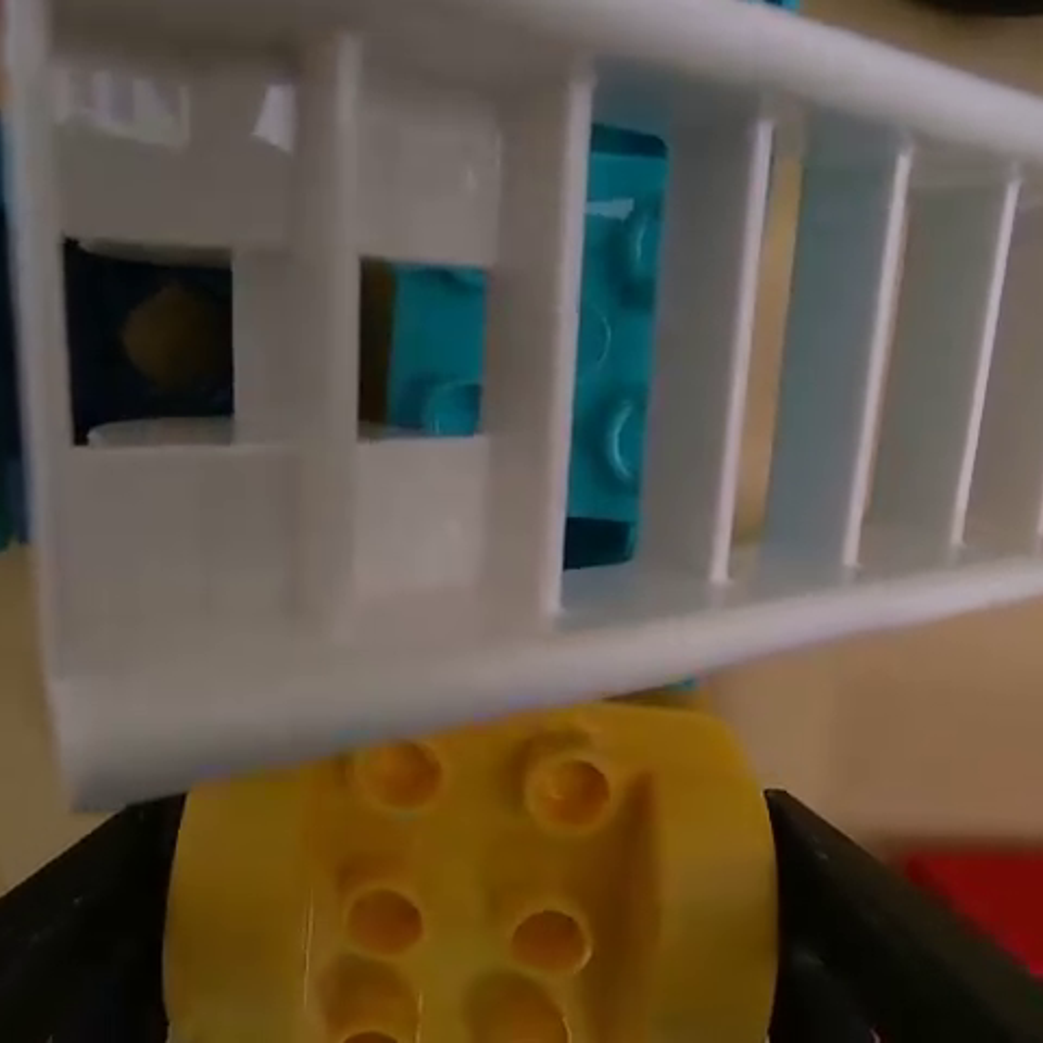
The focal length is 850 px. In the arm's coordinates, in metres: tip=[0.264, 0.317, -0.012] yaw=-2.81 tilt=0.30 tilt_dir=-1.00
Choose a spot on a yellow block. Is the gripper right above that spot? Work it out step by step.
Yellow block: at (474, 839)
Spot straight below the gripper: (461, 837)
Error right in the picture ≈ 0.002 m
Error up in the picture ≈ 0.010 m
Picture right, in the arm's axes = (cos(yaw), sin(yaw)) = (cos(-2.81), sin(-2.81)) = (-0.946, -0.326)
Picture up, in the arm's axes = (-sin(yaw), cos(yaw)) = (0.326, -0.946)
Move = error right × picture right + error up × picture up = 0.002 × (-0.946, -0.326) + 0.010 × (0.326, -0.946) = (0.001, -0.010) m
Target = tip + move = (0.264, 0.317) + (0.001, -0.010) = (0.265, 0.307) m
Distance to move = √(0.001² + (-0.010)²) = 0.010 m
Lined up (within 0.02 m)? 0.010 < 0.02, so yes
